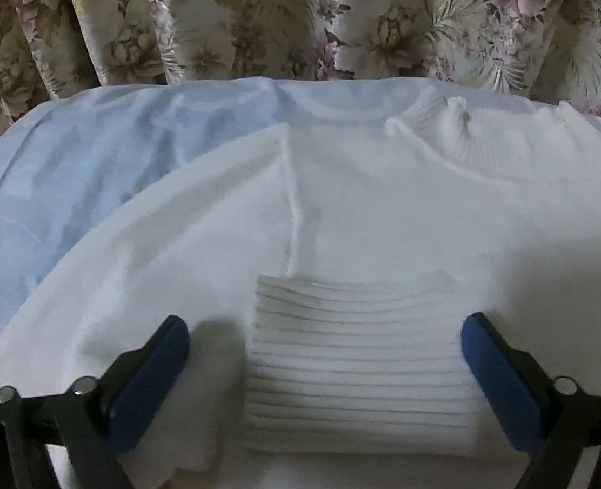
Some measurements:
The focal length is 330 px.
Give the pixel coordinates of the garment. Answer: [375, 215]
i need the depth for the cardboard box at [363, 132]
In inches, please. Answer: can't see any cardboard box
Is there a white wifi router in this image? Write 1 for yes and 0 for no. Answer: 0
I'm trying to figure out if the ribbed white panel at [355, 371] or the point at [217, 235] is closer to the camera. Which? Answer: ribbed white panel at [355, 371]
